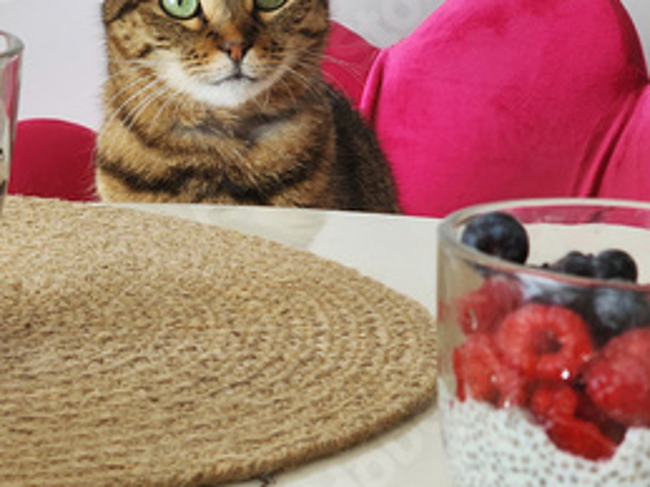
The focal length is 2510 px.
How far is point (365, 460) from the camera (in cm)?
77.1
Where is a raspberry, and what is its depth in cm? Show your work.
Position in the image: (545, 342)
Edge pixels: (495, 332), (591, 350)
Apparent size = √((591 - 495)² + (350 - 332)²) = 98 px
True size ≈ 2.3 cm
Distance from the camera = focal length · true size / apparent size = 2510 · 2.3 / 98 = 58.9 cm
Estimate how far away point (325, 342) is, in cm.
88.5
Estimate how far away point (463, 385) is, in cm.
61.5
